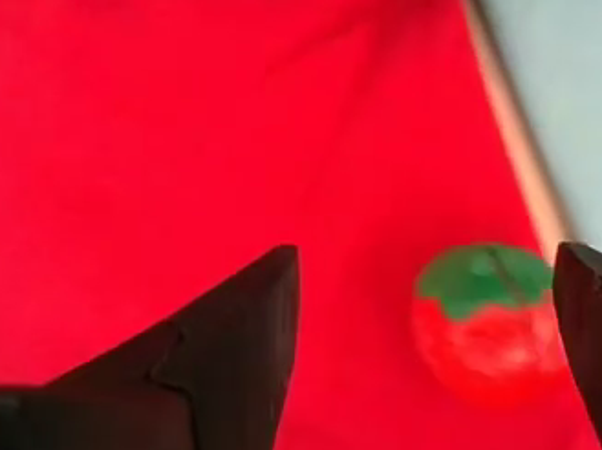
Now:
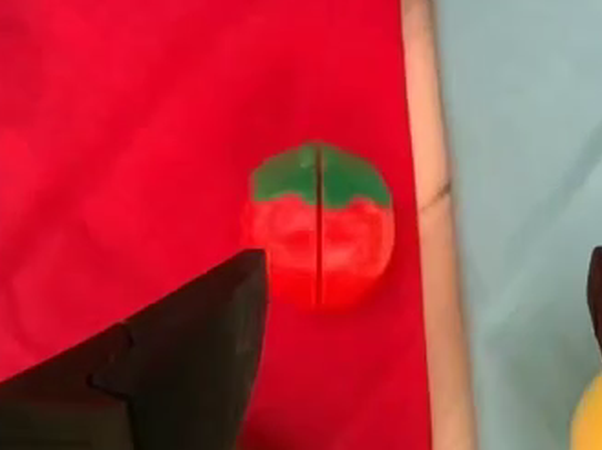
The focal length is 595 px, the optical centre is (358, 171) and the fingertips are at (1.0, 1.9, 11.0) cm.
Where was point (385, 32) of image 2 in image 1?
[479, 113]
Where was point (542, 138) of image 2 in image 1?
out of view
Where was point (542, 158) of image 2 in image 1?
out of view
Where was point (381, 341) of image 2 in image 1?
[562, 429]
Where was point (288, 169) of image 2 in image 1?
[460, 279]
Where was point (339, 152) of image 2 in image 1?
[496, 249]
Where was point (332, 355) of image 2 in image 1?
[519, 447]
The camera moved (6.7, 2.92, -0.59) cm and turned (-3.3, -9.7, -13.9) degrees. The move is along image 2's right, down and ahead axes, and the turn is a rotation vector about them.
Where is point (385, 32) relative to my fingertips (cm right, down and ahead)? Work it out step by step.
Match in image 1: (479, 113)
Lens distortion: small
Without the rotation = (479, 113) rotated by (3.3, 9.7, 13.9) degrees = (604, 120)
Shift in x = 604 - 385 = 219 px
Pixels from centre = 604 - 358 = 246 px
Depth = (focal length * move right - pixels from centre * move ahead) / shift = (595 * 6.7 - 246 * (-0.59)) / 219 = (3986.5 - (-145.14)) / 219 = 4131.64 / 219 = 18.9 cm
Right of the camera = (x - centre x) * depth / focal length = (385 - 358) * 18.9 / 595 = 0.9 cm
Down from the camera = (y - centre y) * depth / focal length = (32 - 171) * 18.9 / 595 = -4.4 cm
Offset = (right, down, depth) - fingertips = (0.9, -4.4, 18.9) - (1.0, 1.9, 11.0) = (-0.1, -6.3, 7.9) cm
Between the fingers? no
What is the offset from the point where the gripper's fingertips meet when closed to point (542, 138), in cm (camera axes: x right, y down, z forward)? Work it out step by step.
Match in image 1: out of view, so can't triangulate
Estimated depth ~ 18.5 cm
Right of the camera = (x - centre x) * depth / focal length = (542 - 358) * 18.5 / 595 = 5.7 cm
Down from the camera = (y - centre y) * depth / focal length = (138 - 171) * 18.5 / 595 = -1.0 cm
Offset = (right, down, depth) - fingertips = (5.7, -1.0, 18.5) - (1.0, 1.9, 11.0) = (4.7, -2.9, 7.5) cm
Between the fingers? no
